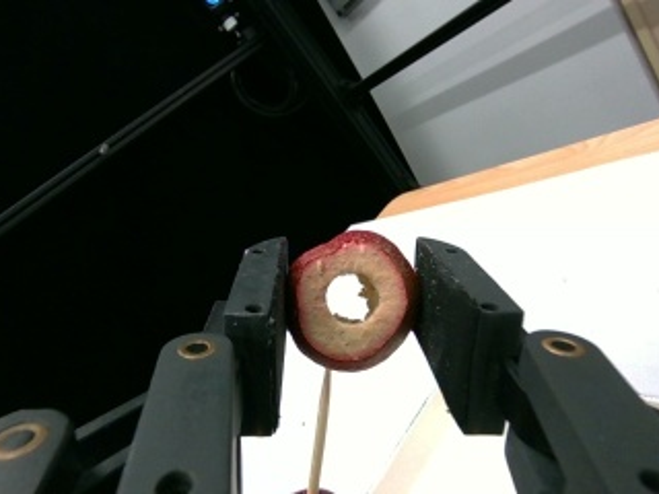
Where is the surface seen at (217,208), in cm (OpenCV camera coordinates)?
(-34.5, -11.7, 136.2)

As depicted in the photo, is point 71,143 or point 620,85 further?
point 620,85

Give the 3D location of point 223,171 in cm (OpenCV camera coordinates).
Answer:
(-33.1, -23.4, 138.4)

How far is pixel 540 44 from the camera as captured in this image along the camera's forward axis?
1366mm

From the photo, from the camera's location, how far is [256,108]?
1.459 metres

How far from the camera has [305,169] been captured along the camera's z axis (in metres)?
1.560

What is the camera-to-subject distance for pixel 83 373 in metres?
1.117

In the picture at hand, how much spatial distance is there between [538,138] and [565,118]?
0.109 m

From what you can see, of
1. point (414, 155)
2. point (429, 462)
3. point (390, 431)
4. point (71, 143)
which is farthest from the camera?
point (414, 155)

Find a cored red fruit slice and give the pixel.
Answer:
(353, 301)

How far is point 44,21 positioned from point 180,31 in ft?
1.189

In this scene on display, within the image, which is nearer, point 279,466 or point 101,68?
point 279,466

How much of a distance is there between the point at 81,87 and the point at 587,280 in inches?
50.44

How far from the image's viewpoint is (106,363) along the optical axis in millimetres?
1149

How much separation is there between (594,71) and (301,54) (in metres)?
0.880

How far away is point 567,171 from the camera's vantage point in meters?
0.428

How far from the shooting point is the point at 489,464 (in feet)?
0.733

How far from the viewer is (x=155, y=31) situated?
4.226ft
